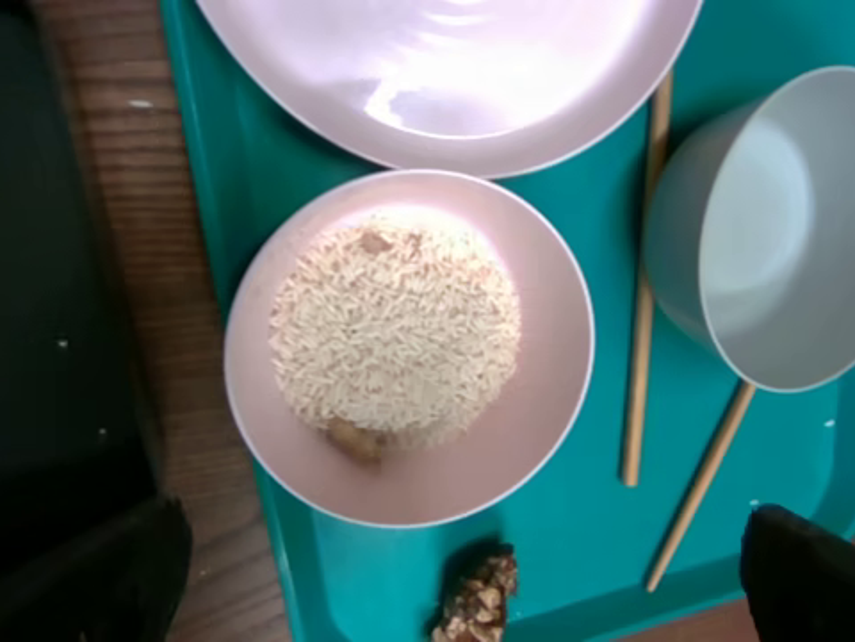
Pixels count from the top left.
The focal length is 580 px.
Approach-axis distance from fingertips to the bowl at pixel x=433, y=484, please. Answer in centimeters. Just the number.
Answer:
9.4
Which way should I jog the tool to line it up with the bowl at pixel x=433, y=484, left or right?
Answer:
left
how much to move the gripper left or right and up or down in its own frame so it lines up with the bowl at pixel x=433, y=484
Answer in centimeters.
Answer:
left 1.2, then down 7.4
